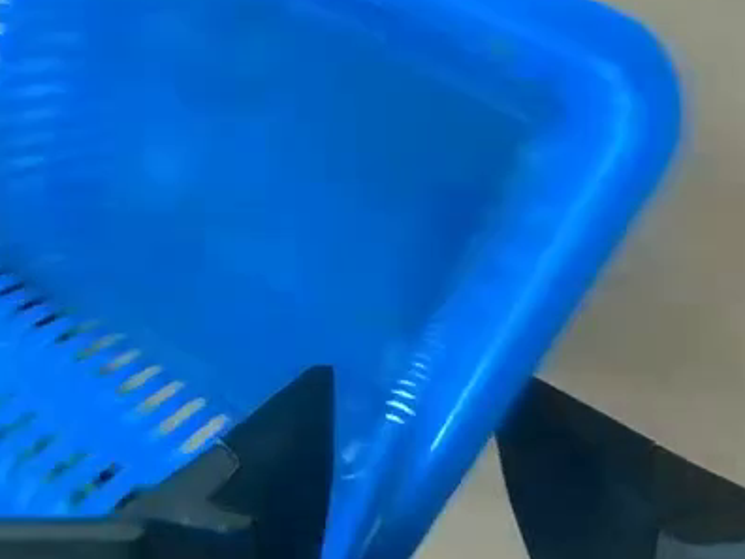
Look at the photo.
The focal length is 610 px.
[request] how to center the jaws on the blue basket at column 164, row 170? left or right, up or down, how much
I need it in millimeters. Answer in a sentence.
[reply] That's 56 mm to the left and 32 mm up.
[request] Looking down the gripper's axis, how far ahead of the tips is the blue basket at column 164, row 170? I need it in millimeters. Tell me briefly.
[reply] Roughly 46 mm.
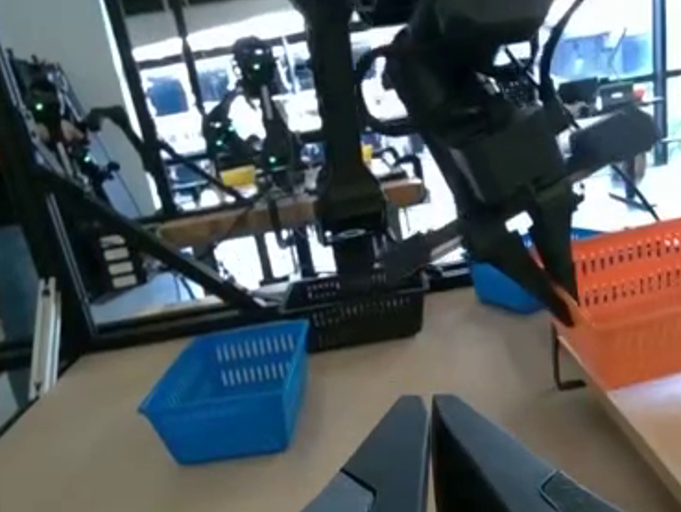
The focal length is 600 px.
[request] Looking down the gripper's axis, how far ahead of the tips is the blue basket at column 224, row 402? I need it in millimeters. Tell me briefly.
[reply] Roughly 302 mm.
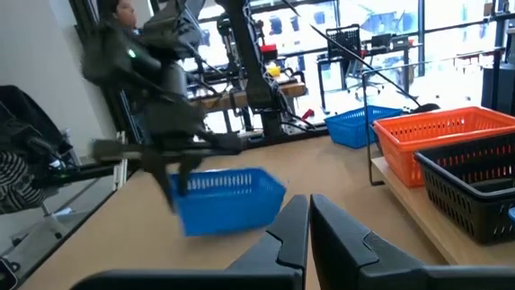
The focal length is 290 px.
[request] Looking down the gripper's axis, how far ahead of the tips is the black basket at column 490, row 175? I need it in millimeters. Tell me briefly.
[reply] Roughly 239 mm.
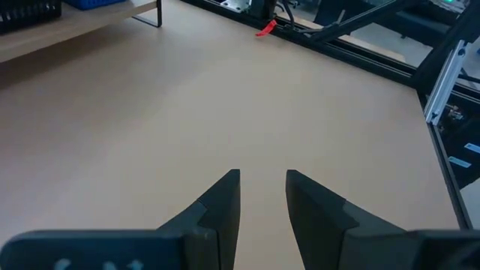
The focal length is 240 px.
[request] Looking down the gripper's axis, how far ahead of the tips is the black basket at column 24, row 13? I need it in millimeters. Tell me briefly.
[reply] Roughly 193 mm.
